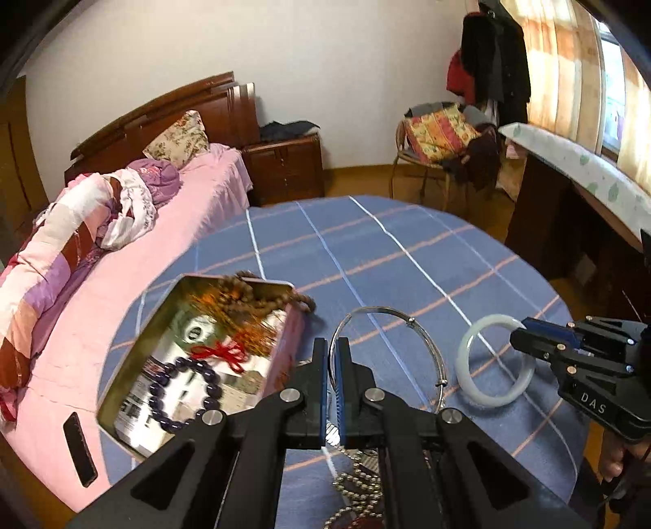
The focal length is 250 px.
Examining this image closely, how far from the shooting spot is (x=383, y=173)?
209.2 cm

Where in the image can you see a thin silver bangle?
(424,336)

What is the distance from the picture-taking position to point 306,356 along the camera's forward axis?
0.759ft

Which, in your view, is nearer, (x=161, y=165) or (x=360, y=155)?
(x=161, y=165)

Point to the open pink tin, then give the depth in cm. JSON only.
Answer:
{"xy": [291, 349], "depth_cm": 21.6}

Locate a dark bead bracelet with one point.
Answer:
(183,392)

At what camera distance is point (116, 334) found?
24.3 cm

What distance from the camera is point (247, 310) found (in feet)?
0.745

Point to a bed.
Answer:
[101, 243]

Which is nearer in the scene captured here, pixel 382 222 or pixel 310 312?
pixel 310 312

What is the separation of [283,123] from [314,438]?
6.954 feet

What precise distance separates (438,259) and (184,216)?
2.929ft

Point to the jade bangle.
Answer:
[494, 361]

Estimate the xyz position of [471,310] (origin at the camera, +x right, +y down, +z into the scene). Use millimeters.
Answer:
(160, 33, 246)

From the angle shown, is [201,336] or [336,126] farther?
[336,126]

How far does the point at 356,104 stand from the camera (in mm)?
1671

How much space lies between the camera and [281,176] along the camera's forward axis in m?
1.631

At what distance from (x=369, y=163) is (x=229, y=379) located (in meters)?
2.232

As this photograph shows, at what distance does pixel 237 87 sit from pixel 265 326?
1.856 m

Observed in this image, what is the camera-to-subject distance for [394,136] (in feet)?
6.261

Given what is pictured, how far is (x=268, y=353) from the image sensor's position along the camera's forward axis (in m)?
0.228

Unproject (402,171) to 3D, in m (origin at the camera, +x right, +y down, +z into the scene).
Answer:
(0.647, -0.956, 1.980)
